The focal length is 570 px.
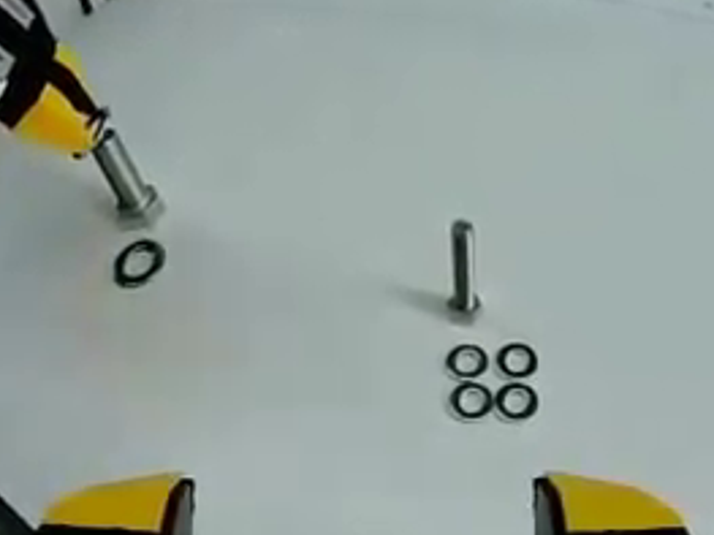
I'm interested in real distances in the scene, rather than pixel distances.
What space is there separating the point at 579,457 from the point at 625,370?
49mm

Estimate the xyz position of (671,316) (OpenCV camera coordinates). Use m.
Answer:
(0.159, 0.027, 0.258)

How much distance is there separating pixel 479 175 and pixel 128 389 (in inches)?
9.30

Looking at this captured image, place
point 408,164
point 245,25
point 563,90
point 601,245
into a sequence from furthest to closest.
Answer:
1. point 245,25
2. point 563,90
3. point 408,164
4. point 601,245

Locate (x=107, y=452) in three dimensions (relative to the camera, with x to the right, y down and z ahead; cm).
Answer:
(-12.4, 9.4, 25.8)

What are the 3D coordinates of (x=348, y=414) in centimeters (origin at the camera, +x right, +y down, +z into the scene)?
(-0.3, 6.7, 25.7)

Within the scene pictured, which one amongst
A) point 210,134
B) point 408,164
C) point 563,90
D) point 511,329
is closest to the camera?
point 511,329

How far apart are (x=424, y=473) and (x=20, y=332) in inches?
10.18

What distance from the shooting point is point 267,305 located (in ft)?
1.00

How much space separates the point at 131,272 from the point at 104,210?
2.88 inches

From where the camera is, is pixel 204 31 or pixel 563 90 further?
pixel 204 31

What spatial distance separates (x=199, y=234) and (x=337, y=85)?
0.545 feet

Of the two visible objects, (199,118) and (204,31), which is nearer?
(199,118)

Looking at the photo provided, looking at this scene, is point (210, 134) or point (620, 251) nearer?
point (620, 251)

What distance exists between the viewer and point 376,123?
388 mm

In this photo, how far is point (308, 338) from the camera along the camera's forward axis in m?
0.29

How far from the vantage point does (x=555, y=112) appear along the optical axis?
14.46 inches

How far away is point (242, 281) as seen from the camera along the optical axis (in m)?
0.32

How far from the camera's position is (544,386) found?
0.818 feet

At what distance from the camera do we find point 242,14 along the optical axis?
0.54m

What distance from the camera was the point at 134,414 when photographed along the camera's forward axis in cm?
27.1

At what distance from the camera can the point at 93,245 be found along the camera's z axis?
0.35 metres

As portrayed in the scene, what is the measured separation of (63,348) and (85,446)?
0.07 meters
